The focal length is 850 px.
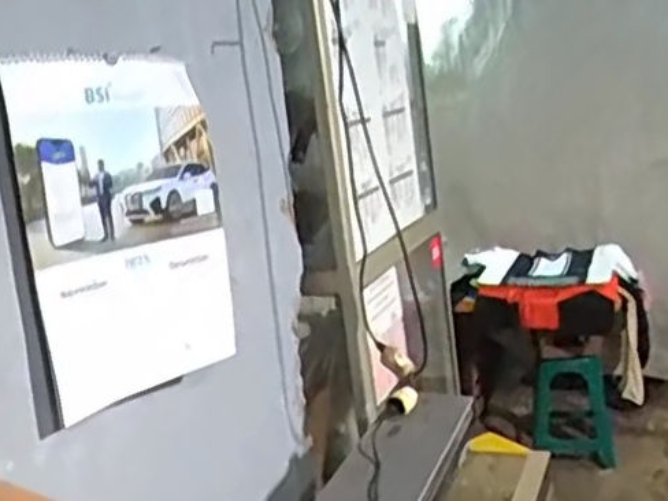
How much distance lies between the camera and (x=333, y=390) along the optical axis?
1.731m

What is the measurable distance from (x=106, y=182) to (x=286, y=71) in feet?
2.021

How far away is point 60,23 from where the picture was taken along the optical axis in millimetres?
1048

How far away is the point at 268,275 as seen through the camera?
154.1 cm

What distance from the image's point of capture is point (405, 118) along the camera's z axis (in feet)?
6.218

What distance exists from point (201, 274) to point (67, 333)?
21.6 centimetres

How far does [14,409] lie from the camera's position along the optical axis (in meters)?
0.973

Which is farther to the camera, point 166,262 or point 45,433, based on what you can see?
point 166,262

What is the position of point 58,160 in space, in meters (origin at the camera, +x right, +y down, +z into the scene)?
(-0.318, -0.103, 0.986)

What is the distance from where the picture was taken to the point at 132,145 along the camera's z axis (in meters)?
1.072

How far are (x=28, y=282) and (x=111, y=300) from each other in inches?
4.48

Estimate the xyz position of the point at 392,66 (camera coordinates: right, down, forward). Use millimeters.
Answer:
(126, -400, 1849)

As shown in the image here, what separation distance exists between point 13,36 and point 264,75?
0.597 m

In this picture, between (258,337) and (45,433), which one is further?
(258,337)

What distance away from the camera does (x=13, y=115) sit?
3.117 ft

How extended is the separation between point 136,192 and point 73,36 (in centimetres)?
20.8

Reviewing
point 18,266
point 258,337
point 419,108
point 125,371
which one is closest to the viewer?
point 18,266

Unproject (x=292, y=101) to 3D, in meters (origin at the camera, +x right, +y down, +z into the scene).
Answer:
(-0.078, -0.278, 1.598)

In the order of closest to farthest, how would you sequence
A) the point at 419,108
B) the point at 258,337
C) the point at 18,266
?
the point at 18,266 → the point at 258,337 → the point at 419,108

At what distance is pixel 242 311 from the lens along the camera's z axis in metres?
1.508

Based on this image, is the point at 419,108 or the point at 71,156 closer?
the point at 71,156

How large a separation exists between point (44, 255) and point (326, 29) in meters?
0.723

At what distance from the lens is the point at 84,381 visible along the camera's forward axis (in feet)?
3.377
